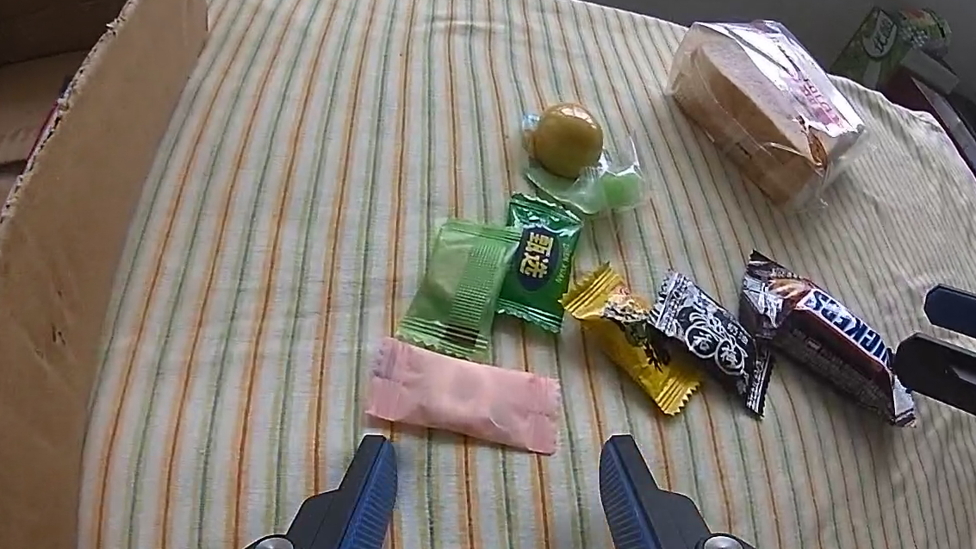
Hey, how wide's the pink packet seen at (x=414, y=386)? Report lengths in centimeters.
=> about 1.9cm
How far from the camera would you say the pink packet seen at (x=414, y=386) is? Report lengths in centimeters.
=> about 13.4cm
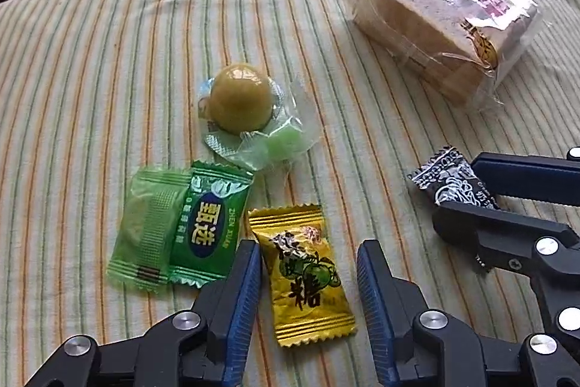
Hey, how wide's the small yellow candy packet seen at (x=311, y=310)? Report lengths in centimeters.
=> about 2.2cm
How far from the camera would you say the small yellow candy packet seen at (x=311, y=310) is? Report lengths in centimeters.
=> about 11.1cm
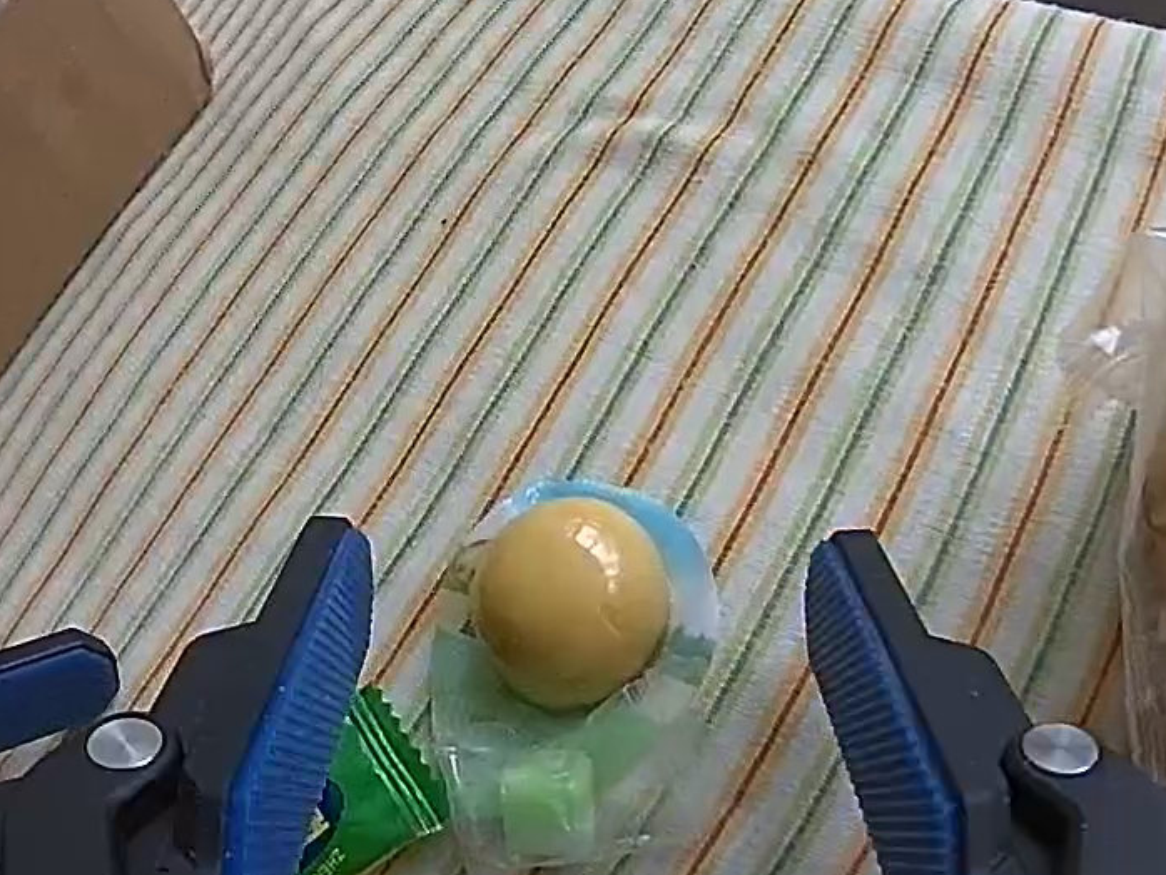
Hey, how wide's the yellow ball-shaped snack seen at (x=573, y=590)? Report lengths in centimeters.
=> about 2.6cm
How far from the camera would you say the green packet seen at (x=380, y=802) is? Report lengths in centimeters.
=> about 13.0cm
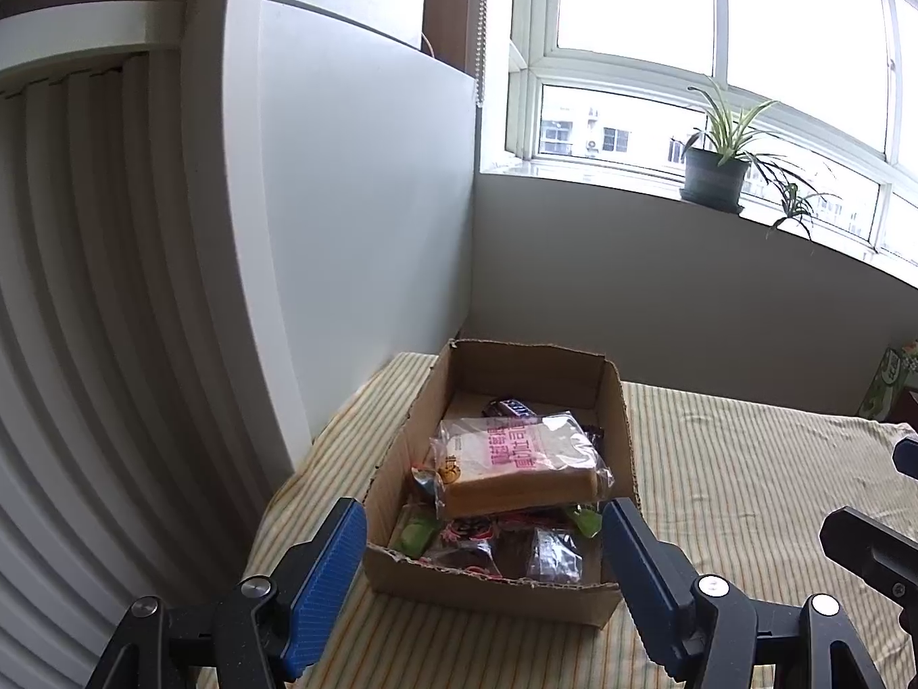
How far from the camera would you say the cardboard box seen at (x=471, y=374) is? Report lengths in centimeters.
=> about 43.5cm
